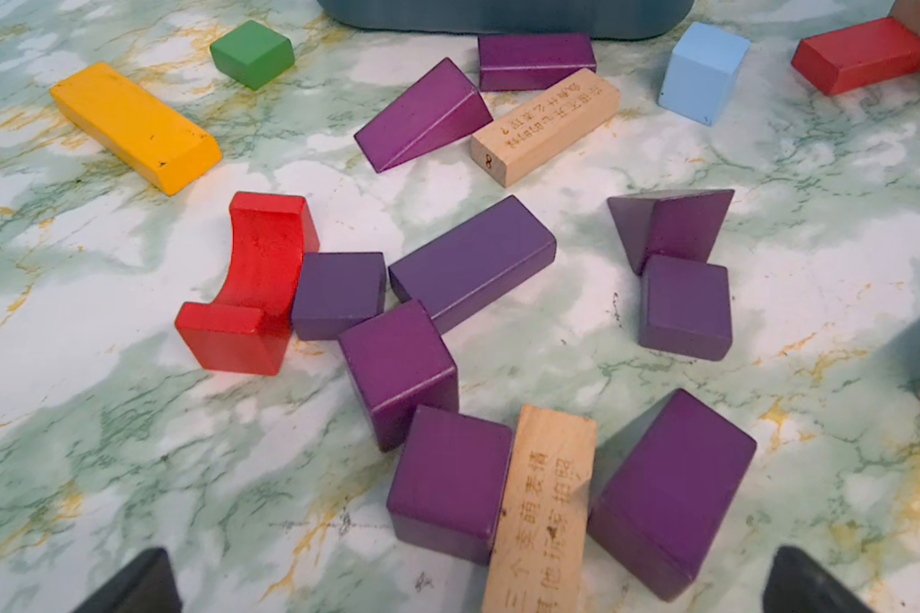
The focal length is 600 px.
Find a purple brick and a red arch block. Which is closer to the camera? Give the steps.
Purple brick: at (658, 511), depth: about 16.7 cm
Red arch block: at (236, 333), depth: about 19.5 cm
Comparison: 16.7 < 19.5
Answer: purple brick
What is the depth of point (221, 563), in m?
0.179
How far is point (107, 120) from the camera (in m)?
0.279
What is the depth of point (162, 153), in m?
0.266
